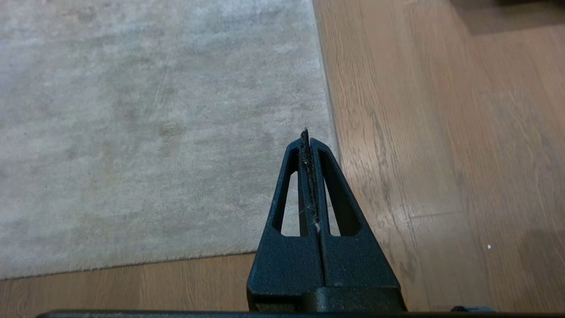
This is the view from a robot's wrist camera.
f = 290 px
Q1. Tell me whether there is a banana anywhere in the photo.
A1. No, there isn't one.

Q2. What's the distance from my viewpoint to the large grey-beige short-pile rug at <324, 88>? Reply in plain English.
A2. It's about 771 millimetres away.

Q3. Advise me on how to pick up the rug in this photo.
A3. Pinch the rug firmly by an edge or corner and lift slowly, since it is thin and flexible.

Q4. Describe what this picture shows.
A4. A black gripper with its tapered fingers together points over a pale grey-beige rug lying on a brown wooden floor.

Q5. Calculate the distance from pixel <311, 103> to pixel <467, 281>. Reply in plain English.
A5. About 554 millimetres apart.

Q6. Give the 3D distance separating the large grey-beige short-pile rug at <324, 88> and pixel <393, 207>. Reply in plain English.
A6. About 358 millimetres.

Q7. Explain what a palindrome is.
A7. A palindrome is a word or phrase that reads the same forwards and backwards, such as "level".

